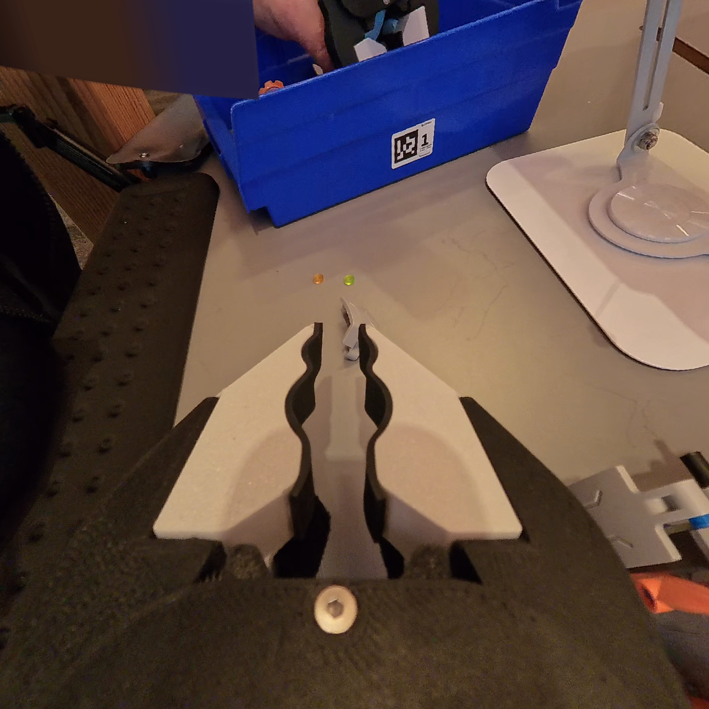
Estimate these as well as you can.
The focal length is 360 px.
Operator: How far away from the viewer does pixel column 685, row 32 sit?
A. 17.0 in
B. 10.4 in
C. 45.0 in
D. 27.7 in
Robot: A
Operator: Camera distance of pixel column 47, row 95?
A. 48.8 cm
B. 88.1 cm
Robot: A
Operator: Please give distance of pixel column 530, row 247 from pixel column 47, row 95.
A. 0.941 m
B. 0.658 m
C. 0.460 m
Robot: B
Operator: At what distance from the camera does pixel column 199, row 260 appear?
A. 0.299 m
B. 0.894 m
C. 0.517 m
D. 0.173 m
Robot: A
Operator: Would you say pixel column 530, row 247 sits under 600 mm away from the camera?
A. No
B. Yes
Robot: B
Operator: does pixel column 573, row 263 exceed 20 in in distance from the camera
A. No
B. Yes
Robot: A
